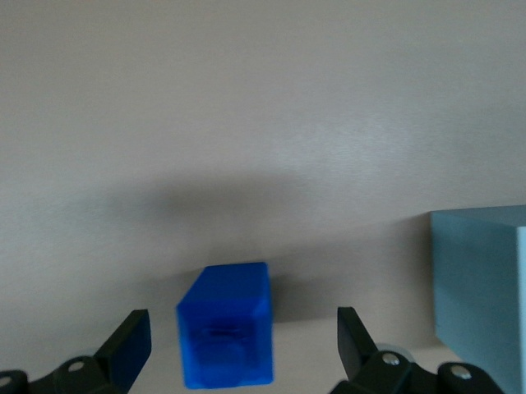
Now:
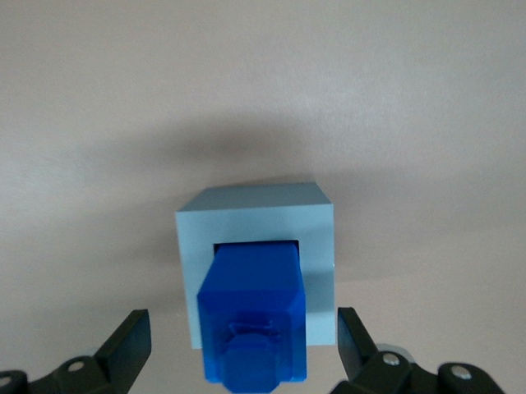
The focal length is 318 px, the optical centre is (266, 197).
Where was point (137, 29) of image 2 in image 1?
[368, 17]
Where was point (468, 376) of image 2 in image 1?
on the gripper
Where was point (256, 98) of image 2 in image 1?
[495, 93]
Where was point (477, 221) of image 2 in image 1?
out of view
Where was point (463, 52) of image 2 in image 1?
out of view
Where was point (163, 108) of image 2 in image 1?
[389, 102]
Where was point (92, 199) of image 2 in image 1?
[292, 206]
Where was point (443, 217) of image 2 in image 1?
out of view
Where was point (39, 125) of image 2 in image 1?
[240, 118]
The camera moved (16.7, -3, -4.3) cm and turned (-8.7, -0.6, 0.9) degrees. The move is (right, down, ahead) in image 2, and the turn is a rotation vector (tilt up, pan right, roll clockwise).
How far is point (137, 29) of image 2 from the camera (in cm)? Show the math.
In image 1: (368, 17)
Lens distortion: small
Corrected for the turn = (368, 17) rotated by (8.7, 0.6, -0.9) degrees = (379, -56)
Shift in x = 379 - 137 = 242 px
Pixels from centre = 379 - 266 = 113 px
Depth = (focal length × move right - pixels from centre × move ahead) / shift = (318 × 16.7 - 113 × (-4.3)) / 242 = (5310.6 - (-485.9)) / 242 = 5796.5 / 242 = 24.0 cm
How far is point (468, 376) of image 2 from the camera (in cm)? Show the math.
In image 1: it moves with the camera, so can't triangulate
Depth by eye ≈ 8.5 cm
